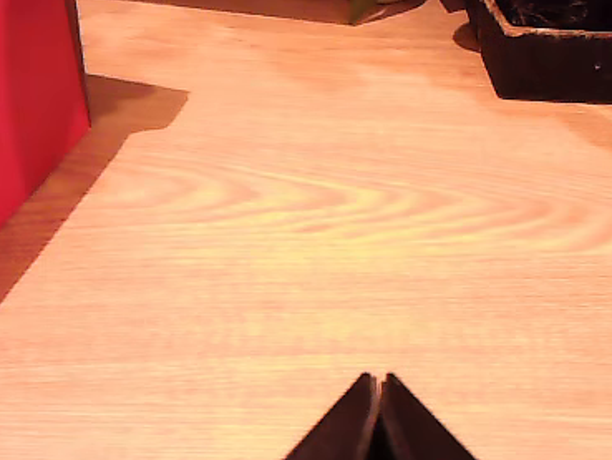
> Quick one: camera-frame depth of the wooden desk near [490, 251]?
The camera is 31.2 cm from the wooden desk near [490, 251].
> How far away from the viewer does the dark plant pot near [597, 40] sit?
Maybe 38.0 cm.
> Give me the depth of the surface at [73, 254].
Approximately 30.8 cm.
